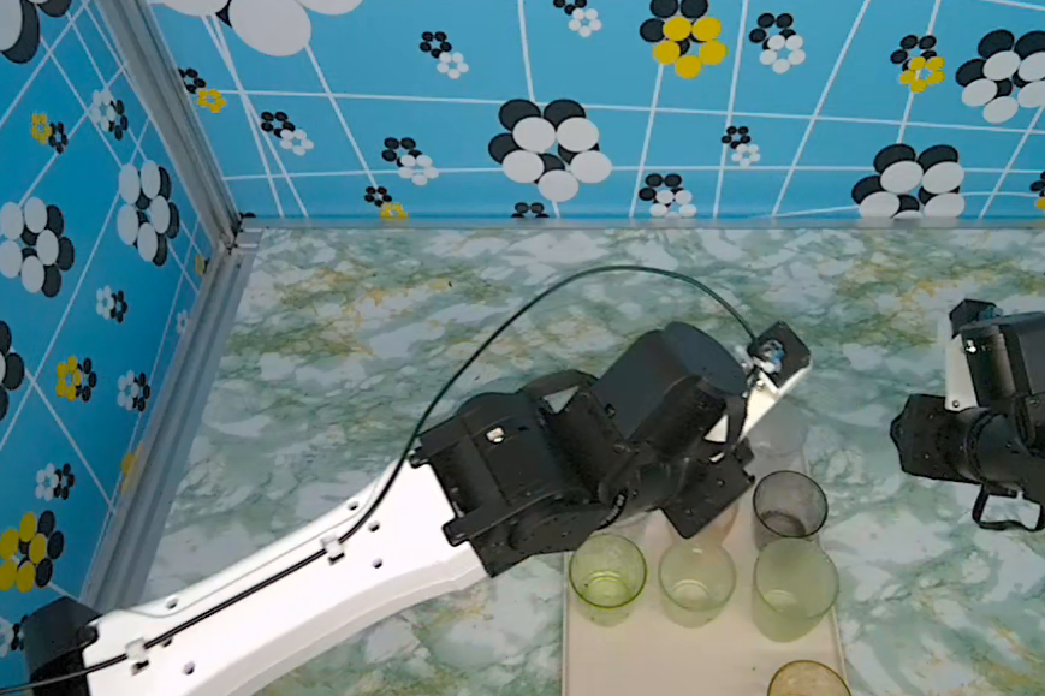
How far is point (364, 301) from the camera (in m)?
1.15
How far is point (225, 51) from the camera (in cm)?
106.0
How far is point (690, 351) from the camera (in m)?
0.48
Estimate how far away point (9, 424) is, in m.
0.83
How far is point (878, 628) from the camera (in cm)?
88.1
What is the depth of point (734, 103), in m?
1.13
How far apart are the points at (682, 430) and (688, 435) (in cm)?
0.6
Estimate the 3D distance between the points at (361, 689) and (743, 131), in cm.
79.4
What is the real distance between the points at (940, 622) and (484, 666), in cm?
45.4
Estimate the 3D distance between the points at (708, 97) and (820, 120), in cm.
15.4
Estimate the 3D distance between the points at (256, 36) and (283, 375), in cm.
40.5
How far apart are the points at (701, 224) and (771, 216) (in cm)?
10.3
